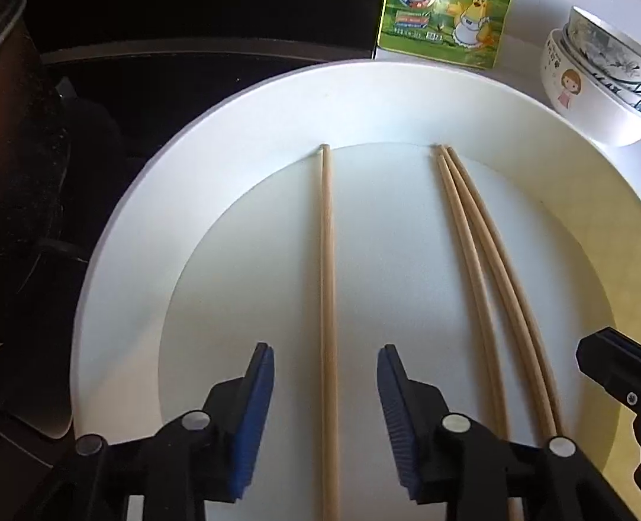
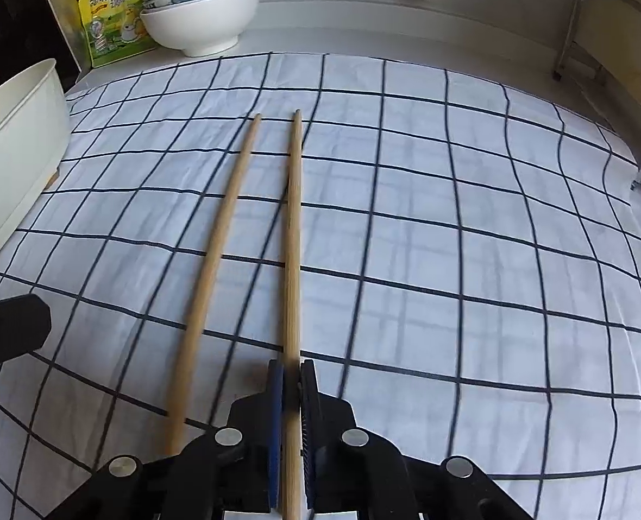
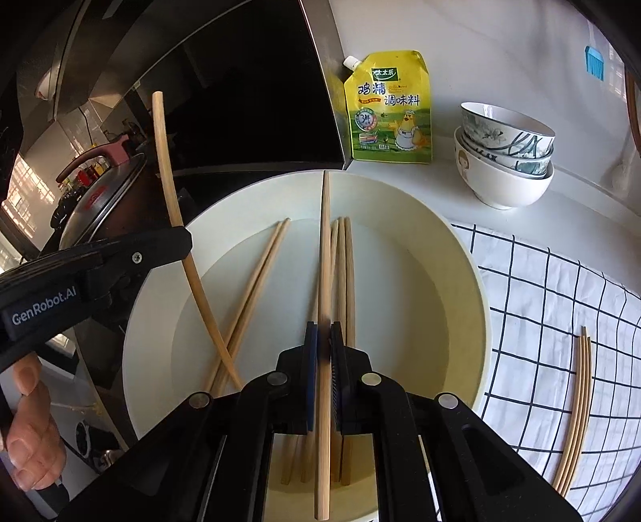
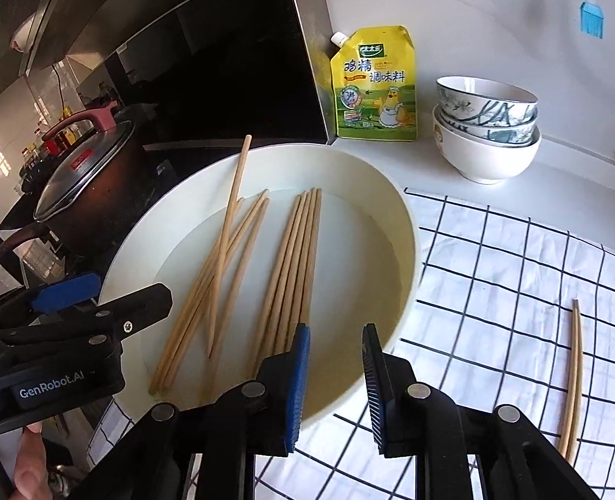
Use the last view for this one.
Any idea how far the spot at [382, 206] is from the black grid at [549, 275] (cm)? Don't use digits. eighteen centimetres
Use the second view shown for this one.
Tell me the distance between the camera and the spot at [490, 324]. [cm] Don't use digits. fourteen centimetres
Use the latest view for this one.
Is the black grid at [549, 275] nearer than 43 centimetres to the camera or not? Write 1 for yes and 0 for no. 1
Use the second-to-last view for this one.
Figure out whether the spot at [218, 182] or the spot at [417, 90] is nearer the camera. the spot at [417, 90]
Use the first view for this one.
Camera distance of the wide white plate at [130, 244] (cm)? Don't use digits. thirteen centimetres
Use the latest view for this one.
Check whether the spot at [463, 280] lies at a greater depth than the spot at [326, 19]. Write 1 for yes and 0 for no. 0
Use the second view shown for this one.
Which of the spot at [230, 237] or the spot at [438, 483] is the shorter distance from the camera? the spot at [438, 483]
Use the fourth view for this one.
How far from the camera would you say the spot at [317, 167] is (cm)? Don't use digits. thirty centimetres
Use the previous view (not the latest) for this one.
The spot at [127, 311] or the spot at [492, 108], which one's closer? the spot at [492, 108]
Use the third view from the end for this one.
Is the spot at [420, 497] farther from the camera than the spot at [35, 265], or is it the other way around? the spot at [35, 265]
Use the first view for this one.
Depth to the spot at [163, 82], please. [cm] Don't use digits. twenty-eight centimetres
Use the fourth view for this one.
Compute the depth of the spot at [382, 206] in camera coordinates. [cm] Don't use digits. twenty-five centimetres
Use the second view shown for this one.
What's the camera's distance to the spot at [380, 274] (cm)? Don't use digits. fifteen centimetres
